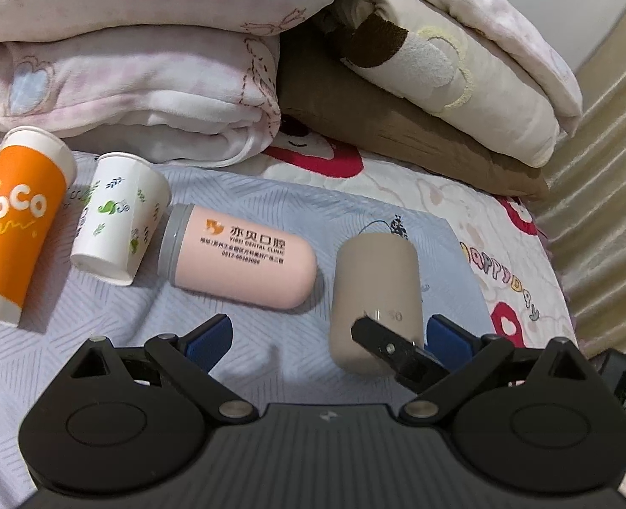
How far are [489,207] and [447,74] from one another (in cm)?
32.9

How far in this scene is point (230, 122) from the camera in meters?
0.282

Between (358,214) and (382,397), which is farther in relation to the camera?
(358,214)

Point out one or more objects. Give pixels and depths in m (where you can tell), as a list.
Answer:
- curtain [611,194]
- pink capsule cup [242,260]: 0.214 m
- white leaf-print paper cup [119,219]: 0.187 m
- pale blue mat [246,202]: 0.307 m
- patterned bedsheet [505,245]: 0.544 m
- orange paper cup [20,219]

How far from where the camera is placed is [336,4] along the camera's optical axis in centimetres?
34.5

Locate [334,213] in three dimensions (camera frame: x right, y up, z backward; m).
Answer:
(0.024, 0.046, -0.356)

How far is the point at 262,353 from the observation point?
0.242 meters

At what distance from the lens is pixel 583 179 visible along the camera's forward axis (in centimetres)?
77.2

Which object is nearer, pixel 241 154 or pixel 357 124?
pixel 241 154

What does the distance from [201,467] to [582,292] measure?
1.056 metres

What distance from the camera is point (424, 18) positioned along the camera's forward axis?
0.987 feet

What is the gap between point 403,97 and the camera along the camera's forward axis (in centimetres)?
41.6

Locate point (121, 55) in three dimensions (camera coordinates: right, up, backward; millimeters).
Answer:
(-175, 175, -202)

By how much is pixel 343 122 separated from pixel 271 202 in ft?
0.598

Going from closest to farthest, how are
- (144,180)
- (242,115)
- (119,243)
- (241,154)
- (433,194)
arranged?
1. (119,243)
2. (144,180)
3. (242,115)
4. (241,154)
5. (433,194)

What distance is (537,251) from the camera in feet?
1.981

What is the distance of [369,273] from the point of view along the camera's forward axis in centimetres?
23.2

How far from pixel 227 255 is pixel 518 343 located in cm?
47.2
